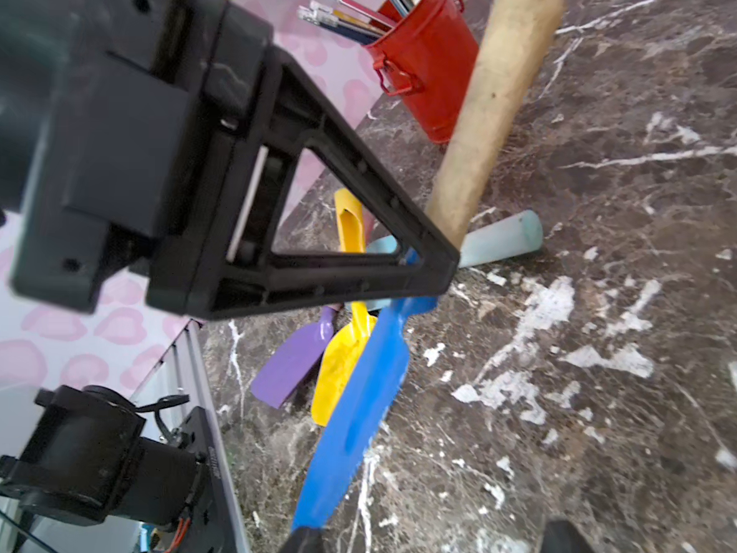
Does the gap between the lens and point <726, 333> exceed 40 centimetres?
Nope

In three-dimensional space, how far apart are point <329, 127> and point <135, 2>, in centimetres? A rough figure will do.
5 centimetres

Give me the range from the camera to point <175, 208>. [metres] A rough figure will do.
0.10 metres

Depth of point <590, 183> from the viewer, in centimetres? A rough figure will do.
29 centimetres

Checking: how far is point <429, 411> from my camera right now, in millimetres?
279 millimetres

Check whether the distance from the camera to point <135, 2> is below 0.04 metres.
Nope

